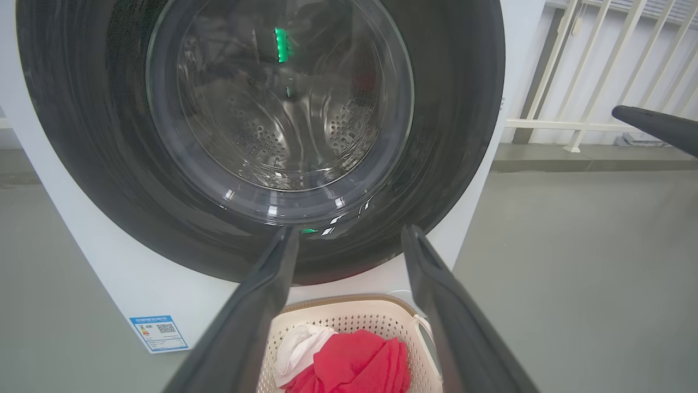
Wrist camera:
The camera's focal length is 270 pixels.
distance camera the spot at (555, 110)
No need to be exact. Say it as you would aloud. One hundred fifty centimetres
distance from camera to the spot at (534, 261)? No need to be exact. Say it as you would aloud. Eighty-four centimetres
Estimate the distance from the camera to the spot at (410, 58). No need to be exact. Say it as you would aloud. Twenty-nine centimetres
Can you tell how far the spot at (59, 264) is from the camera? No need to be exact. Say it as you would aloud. Sixty-nine centimetres
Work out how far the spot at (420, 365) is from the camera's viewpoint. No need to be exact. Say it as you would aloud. Forty-four centimetres
